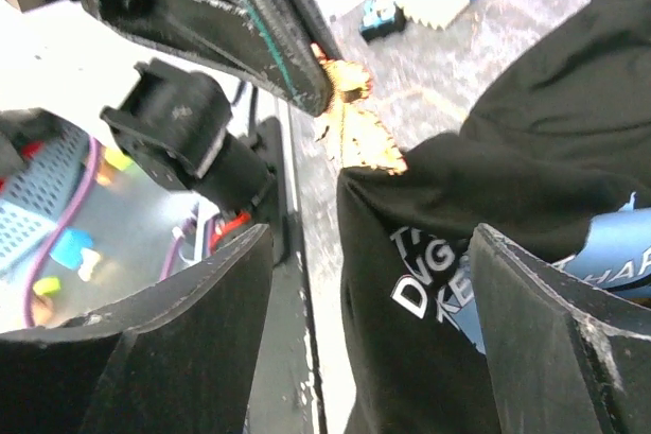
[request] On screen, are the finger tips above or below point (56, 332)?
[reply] above
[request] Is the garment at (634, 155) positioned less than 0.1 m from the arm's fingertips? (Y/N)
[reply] N
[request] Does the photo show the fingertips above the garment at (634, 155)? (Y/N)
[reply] N
